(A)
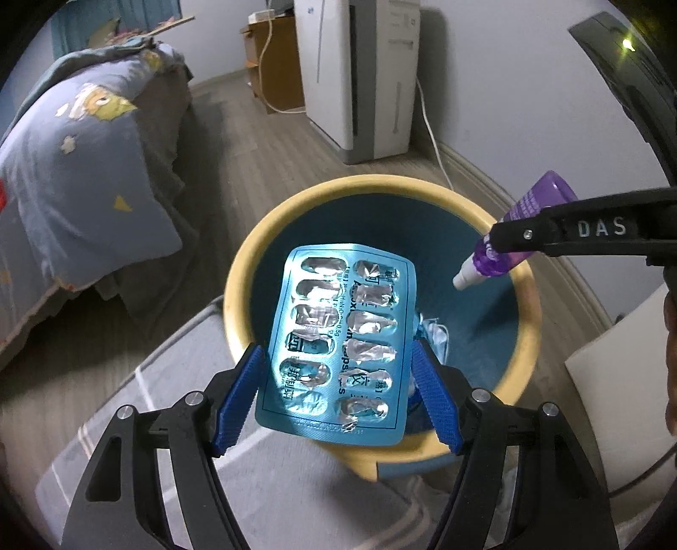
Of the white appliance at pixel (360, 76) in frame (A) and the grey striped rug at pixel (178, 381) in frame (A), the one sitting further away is the white appliance.
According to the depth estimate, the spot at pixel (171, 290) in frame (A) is 19 inches from the camera.
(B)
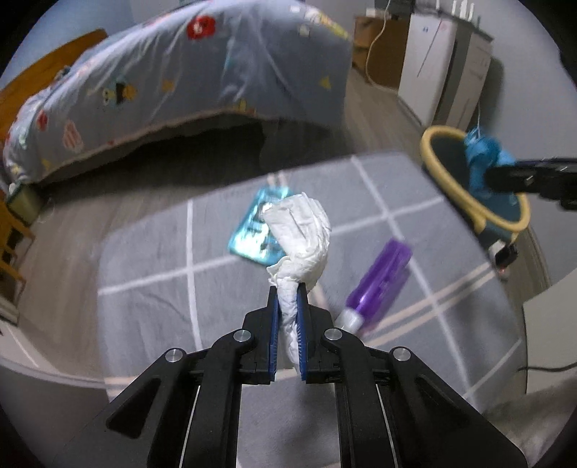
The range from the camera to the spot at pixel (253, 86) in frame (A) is 45 inches.
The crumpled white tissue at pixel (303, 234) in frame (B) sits 5 inches from the camera.
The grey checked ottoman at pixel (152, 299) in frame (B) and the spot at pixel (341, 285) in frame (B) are 8 inches apart.
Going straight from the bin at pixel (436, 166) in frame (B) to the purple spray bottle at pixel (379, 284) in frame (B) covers 8 inches.
